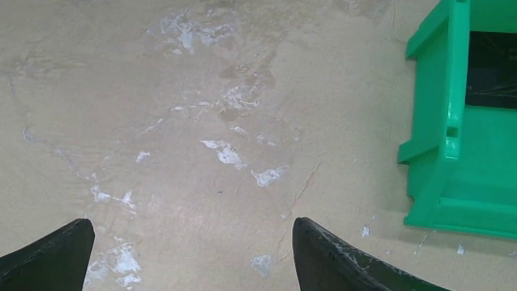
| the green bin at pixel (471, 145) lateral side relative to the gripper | Right |
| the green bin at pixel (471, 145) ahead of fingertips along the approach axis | 5 inches |
